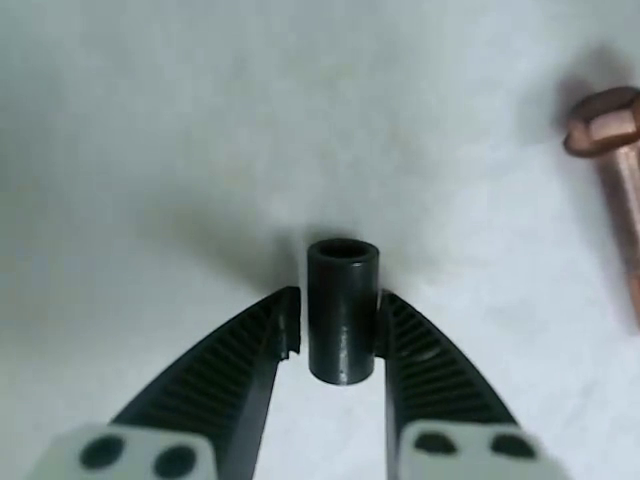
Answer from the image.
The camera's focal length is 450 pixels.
Query: I'd like to know the width of the matt black plastic sleeve. (Unit: centimeters)
Result: 1.8
Query: Determine the length of the matt black plastic sleeve. (Unit: centimeters)
Result: 4.0
Query: I want to know how far the matt black plastic sleeve is from the camera. (Unit: centimeters)
Result: 11.3
